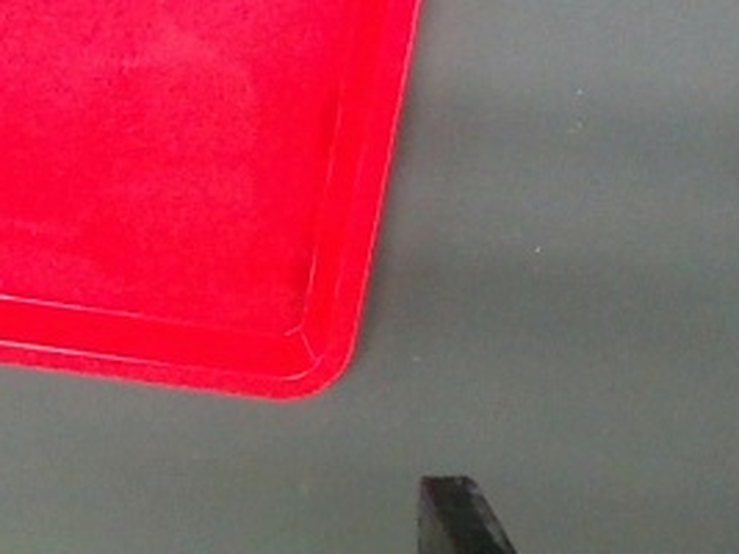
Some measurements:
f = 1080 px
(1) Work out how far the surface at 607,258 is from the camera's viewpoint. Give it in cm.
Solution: 59.8
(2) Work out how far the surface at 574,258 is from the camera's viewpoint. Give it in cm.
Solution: 59.6
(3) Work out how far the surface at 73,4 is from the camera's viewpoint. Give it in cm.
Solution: 50.6
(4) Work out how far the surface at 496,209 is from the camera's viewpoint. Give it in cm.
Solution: 57.9
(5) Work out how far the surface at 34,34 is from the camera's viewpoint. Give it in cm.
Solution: 51.0
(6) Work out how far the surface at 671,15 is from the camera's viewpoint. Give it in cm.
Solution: 54.6
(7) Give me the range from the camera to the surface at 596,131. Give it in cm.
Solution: 56.7
